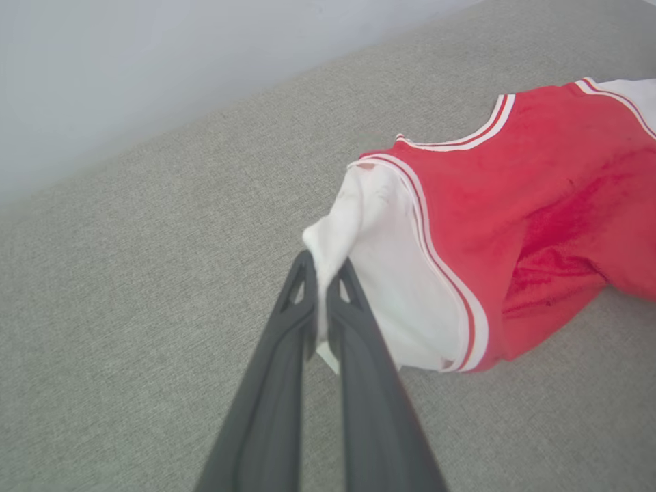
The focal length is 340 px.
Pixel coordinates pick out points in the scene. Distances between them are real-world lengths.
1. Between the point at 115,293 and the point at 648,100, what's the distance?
About 0.501 meters
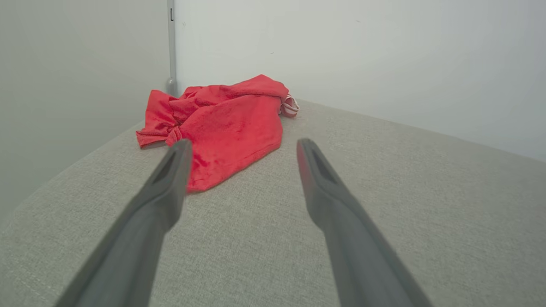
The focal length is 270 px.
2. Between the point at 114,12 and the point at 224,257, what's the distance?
About 0.619 meters
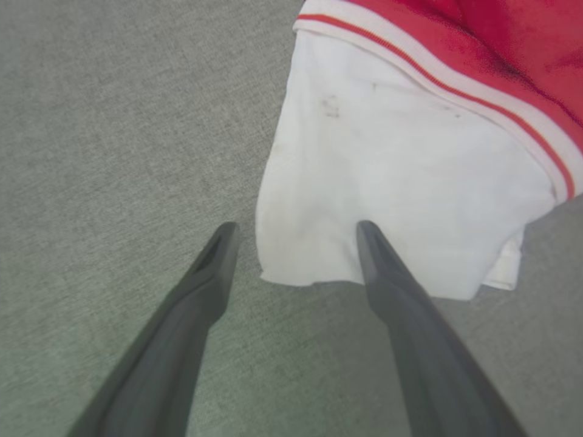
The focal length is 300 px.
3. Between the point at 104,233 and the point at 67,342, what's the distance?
About 0.047 meters
